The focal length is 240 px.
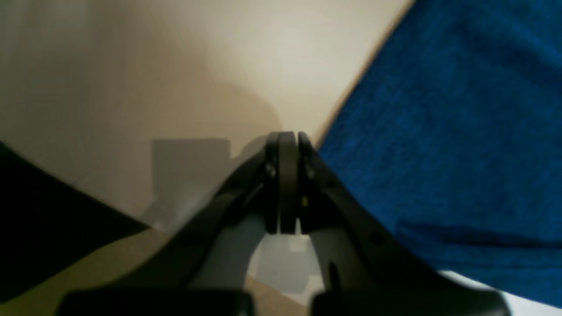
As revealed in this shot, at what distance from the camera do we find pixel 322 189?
0.266 ft

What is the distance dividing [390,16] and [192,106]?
105mm

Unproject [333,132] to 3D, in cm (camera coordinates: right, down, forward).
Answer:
(2.5, -1.4, 12.3)

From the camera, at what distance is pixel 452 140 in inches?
4.63

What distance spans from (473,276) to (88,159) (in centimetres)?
22.4

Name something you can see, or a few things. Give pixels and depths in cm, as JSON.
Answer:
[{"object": "t-shirt", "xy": [438, 132], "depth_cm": 11.7}]

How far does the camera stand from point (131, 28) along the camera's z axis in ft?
0.422

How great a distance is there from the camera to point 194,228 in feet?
0.215

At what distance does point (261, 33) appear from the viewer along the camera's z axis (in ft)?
0.383

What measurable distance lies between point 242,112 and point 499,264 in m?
0.152

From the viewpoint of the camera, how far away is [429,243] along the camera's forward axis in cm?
12.3

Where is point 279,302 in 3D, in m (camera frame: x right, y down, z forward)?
(-0.003, 0.078, 0.131)

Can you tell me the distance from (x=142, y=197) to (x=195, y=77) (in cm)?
7.5

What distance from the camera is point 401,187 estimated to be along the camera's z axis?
0.123 m

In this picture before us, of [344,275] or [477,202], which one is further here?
[477,202]

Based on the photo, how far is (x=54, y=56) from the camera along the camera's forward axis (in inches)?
5.48
